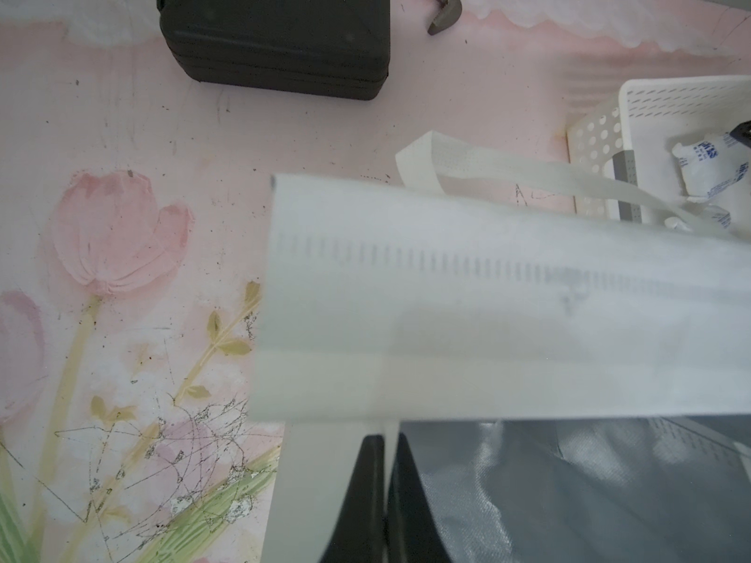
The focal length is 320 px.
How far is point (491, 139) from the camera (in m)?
0.37
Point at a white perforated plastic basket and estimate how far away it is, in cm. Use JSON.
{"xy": [662, 112], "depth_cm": 37.4}
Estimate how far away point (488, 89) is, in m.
0.37
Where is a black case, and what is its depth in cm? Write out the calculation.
Position in the image: (296, 45)
Opposite edges: (171, 49), (389, 49)
Apparent span = 389 − 171 = 218 px
Actual span ≈ 18.2 cm
Depth = focal length × actual span / apparent span = 320 × 18.2 / 218 = 26.7 cm
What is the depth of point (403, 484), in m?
0.07
